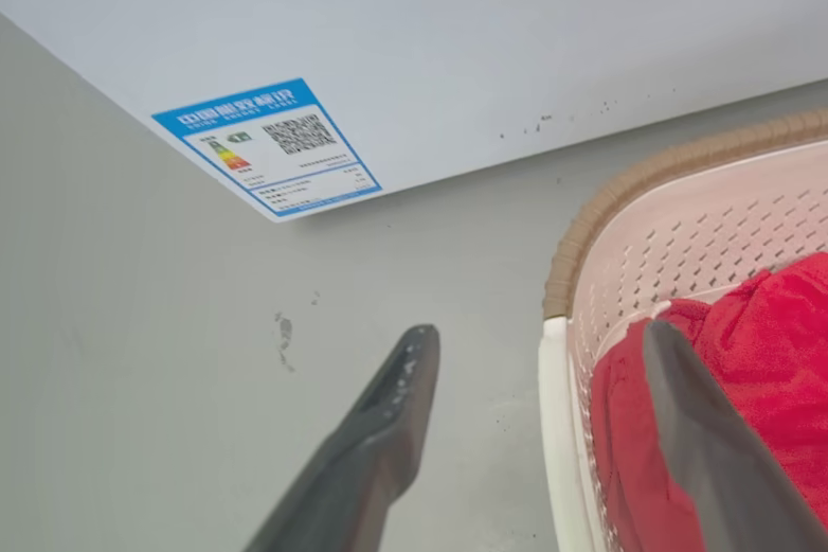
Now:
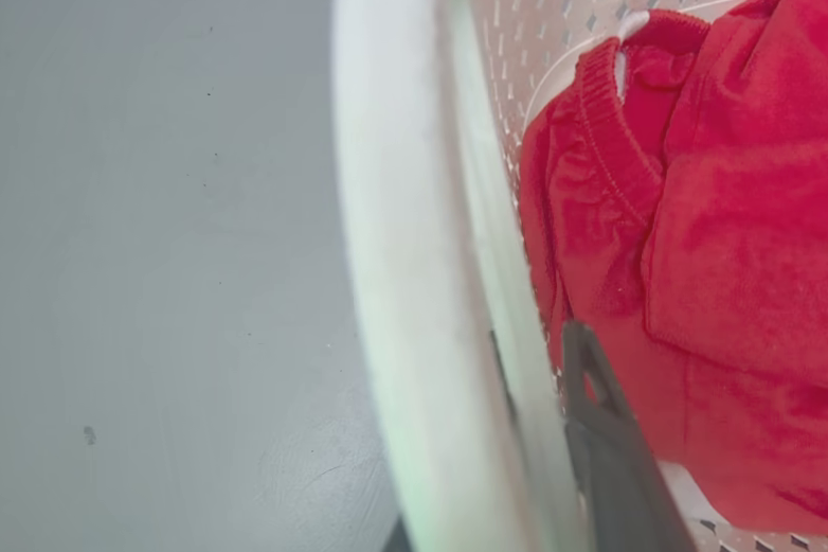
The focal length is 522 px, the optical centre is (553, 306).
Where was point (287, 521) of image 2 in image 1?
out of view
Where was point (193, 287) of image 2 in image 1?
out of view
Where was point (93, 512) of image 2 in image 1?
out of view
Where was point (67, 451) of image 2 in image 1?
out of view
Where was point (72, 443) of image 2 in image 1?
out of view
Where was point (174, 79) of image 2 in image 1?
[214, 519]
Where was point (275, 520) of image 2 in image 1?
out of view
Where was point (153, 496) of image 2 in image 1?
out of view
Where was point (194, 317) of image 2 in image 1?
out of view
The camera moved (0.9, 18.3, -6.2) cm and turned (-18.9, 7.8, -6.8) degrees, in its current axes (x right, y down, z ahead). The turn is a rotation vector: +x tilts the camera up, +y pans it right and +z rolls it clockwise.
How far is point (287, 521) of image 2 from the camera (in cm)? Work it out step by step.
Match in image 1: out of view, so can't triangulate
Depth by eye: about 40.2 cm
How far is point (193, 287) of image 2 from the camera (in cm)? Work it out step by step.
Match in image 1: out of view, so can't triangulate
Depth by eye: about 41.0 cm
